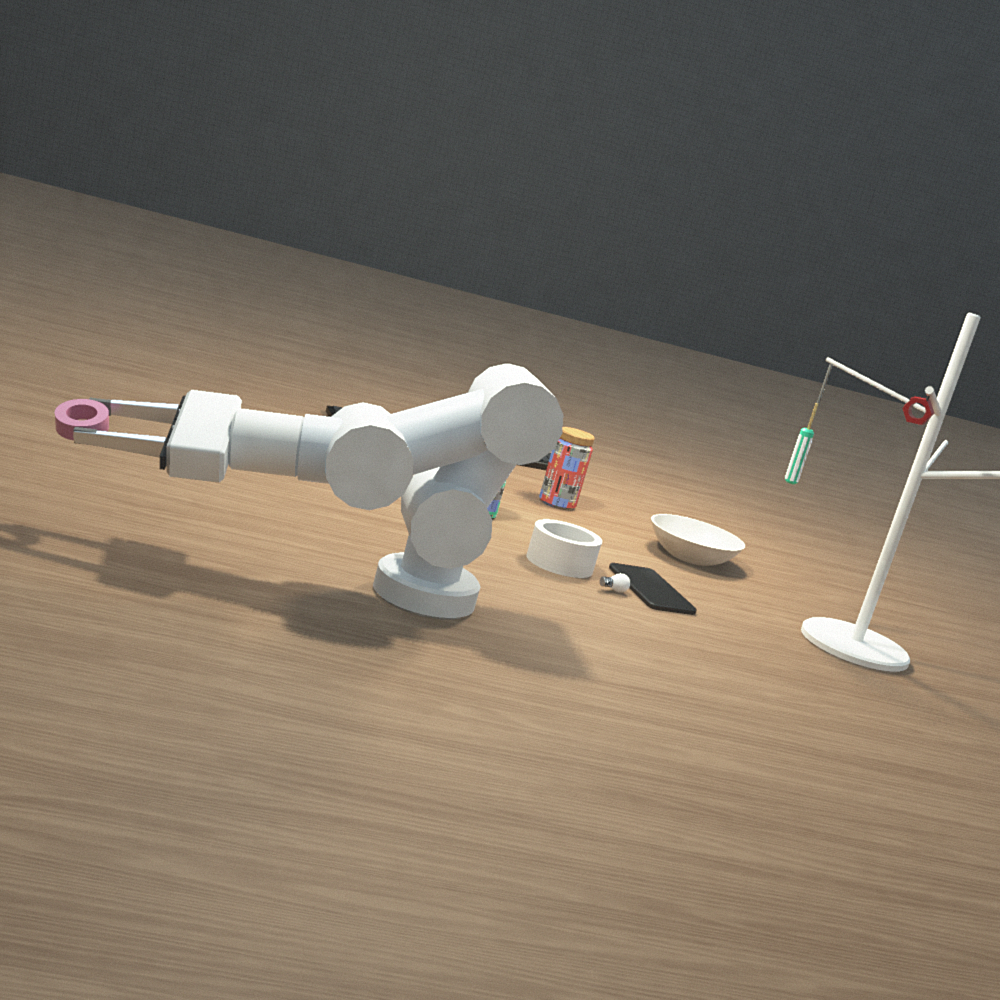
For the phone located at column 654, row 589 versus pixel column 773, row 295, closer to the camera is the phone located at column 654, row 589.
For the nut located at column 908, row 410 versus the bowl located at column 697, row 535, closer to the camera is the nut.
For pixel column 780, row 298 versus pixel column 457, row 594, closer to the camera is pixel column 457, row 594.
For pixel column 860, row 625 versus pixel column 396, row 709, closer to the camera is pixel column 396, row 709.
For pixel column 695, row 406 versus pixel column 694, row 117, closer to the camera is pixel column 695, row 406.
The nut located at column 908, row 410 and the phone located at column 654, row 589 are 0.41 metres apart.
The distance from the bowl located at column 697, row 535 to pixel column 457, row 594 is 0.70 metres.
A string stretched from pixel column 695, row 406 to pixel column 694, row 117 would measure 1.76 metres.
